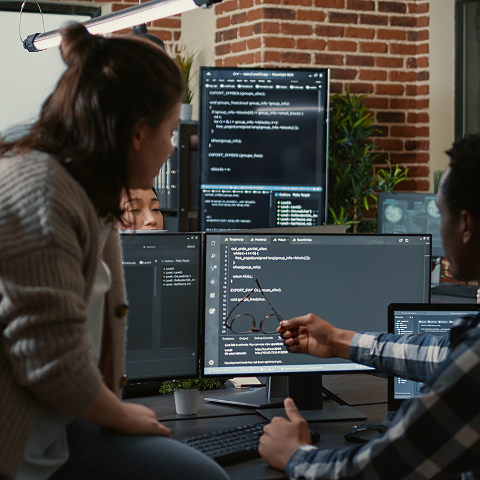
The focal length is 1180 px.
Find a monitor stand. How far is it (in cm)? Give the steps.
Location: (300, 395)
Opposite edges: (205, 398), (366, 415)
Span in the image = sqrt((366 - 205)^2 + (415 - 398)^2) = 162 px
True span ≈ 41.1 cm
Depth = focal length * true span / span in the image = 1180 * 41.1 / 162 = 299.4 cm
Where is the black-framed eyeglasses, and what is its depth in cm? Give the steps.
Location: (250, 320)
Opposite edges: (223, 322), (281, 317)
Span in the image = sqrt((281 - 223)^2 + (322 - 317)^2) = 58 px
True span ≈ 14.3 cm
Depth = focal length * true span / span in the image = 1180 * 14.3 / 58 = 290.9 cm
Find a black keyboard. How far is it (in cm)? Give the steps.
Location: (232, 443)
Opposite edges: (183, 443), (318, 434)
Span in the image = sqrt((318 - 183)^2 + (443 - 434)^2) = 135 px
True span ≈ 30.3 cm
Depth = focal length * true span / span in the image = 1180 * 30.3 / 135 = 264.8 cm
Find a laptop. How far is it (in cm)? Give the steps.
Location: (418, 325)
Opposite edges: (381, 423), (435, 304)
Span in the image = sqrt((435 - 381)^2 + (423 - 304)^2) = 131 px
True span ≈ 32.6 cm
Depth = focal length * true span / span in the image = 1180 * 32.6 / 131 = 293.6 cm
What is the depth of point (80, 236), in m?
2.164
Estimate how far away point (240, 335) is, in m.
2.923
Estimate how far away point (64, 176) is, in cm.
215.5
